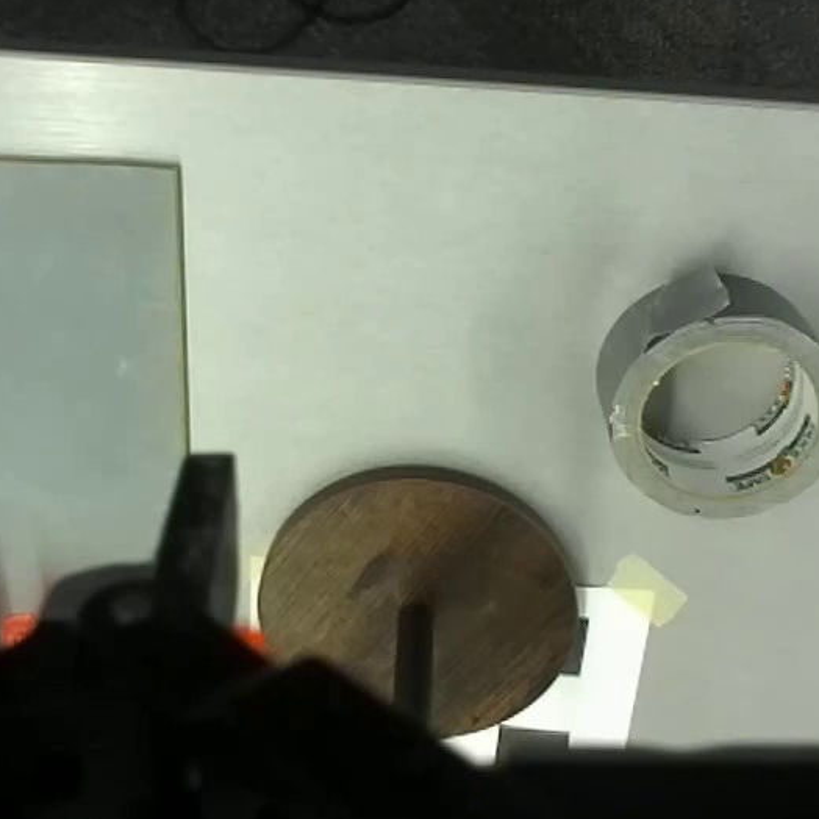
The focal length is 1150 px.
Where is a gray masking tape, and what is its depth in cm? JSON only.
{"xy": [741, 472], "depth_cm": 53.3}
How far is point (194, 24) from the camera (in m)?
1.296
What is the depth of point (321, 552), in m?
0.602
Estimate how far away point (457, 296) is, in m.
0.549
